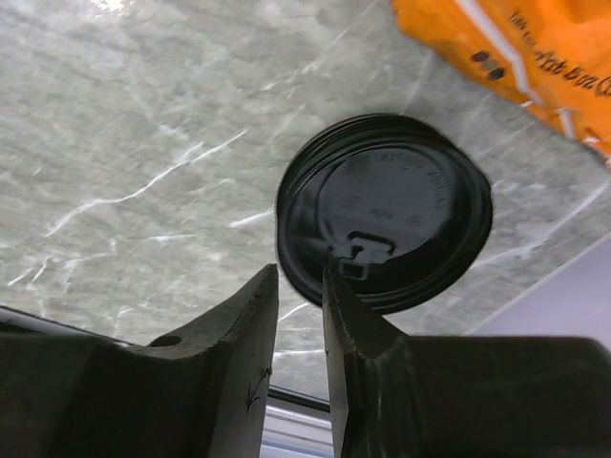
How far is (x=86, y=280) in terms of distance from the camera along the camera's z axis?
23.0cm

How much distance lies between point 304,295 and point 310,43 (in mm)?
107

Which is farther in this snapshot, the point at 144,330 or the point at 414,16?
the point at 144,330

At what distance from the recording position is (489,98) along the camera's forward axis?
166 mm

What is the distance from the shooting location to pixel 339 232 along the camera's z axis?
6.57 inches

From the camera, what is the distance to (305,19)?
14.4 centimetres

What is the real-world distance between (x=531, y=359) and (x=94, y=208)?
0.213 meters

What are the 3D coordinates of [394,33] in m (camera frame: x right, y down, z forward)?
(0.033, -0.077, 0.149)

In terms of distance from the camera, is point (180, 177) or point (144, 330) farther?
point (144, 330)

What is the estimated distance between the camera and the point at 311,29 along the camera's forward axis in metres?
0.146

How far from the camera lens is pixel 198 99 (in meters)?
0.163

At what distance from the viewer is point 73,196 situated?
0.192 m

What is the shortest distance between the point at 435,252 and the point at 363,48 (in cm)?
9.6

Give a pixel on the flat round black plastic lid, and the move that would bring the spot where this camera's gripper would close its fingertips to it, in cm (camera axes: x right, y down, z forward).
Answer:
(391, 205), offset (4.0, -2.8, 1.4)

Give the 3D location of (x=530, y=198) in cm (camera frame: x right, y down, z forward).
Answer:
(11.8, -1.5, 20.2)

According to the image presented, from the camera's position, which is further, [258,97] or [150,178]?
[150,178]

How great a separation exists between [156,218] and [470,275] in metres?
0.192

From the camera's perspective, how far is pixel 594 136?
158 millimetres
